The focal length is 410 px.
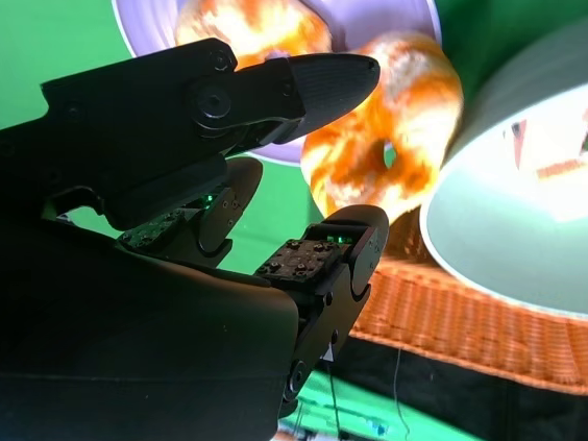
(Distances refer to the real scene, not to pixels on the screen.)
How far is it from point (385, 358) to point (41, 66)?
0.819 metres

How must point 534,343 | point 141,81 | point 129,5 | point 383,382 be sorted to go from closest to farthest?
point 141,81
point 129,5
point 534,343
point 383,382

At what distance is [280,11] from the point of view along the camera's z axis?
0.717ft

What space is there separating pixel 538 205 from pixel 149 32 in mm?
309

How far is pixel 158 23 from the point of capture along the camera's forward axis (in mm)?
269

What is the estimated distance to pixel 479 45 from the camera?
8.70 inches

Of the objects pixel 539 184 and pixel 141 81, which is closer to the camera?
pixel 141 81

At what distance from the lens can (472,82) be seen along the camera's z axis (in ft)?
0.789

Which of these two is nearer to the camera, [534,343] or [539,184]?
[539,184]

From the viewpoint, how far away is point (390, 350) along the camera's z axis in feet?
2.943

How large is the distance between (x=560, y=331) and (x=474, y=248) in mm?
218

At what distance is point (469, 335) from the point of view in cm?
41.5

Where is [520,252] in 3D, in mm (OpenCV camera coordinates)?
(166, 24, 291)

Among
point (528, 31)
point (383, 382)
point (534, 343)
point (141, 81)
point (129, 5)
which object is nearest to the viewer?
point (141, 81)

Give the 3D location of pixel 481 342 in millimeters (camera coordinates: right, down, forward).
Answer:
(193, 126, 413)

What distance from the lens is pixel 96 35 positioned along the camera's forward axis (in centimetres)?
29.8

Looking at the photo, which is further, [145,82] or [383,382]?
[383,382]

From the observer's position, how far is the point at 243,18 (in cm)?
21.8

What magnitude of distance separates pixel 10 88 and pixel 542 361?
0.591 metres

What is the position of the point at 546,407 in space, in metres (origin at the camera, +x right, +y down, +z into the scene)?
(0.534, 0.394, 0.845)

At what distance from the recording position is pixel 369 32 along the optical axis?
230 mm

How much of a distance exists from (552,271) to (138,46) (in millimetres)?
334

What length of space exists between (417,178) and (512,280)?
0.131 m
